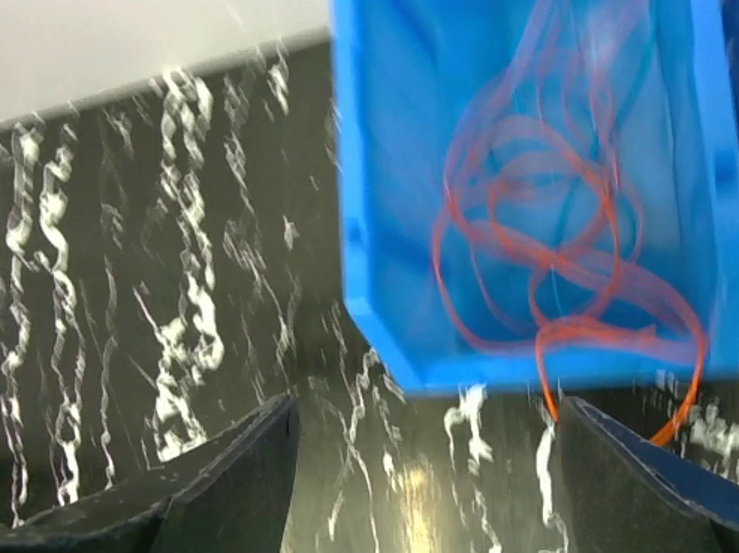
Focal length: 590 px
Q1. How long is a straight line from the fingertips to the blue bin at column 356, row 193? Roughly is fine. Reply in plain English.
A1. The Euclidean distance from the gripper fingertips to the blue bin at column 356, row 193 is 124 mm.

